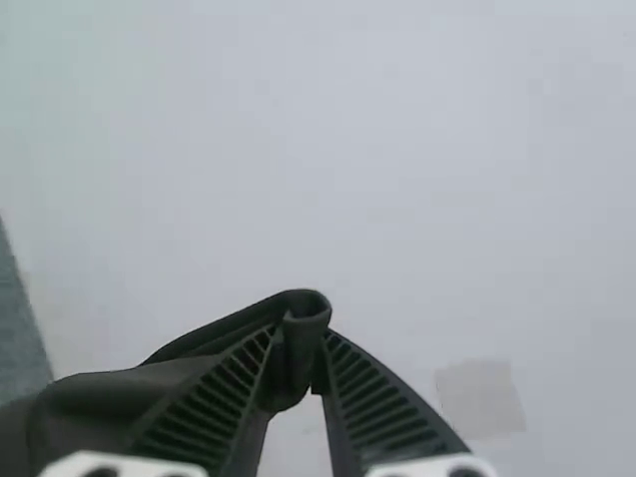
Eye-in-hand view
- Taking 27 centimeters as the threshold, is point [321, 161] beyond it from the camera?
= Yes.
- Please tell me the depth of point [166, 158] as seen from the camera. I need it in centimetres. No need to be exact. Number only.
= 37
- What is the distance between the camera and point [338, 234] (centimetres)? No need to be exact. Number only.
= 35
